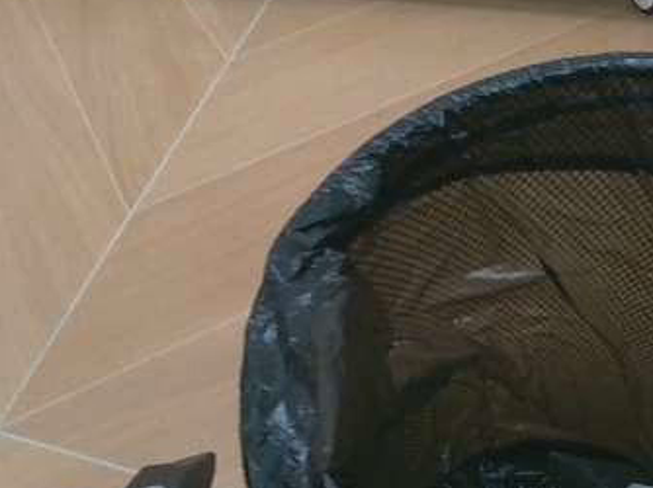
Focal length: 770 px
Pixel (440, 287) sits 304 mm from the camera.
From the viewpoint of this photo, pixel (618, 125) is 272 mm away.
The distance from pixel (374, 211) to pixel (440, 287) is 59 mm.
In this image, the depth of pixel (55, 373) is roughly 532 mm.
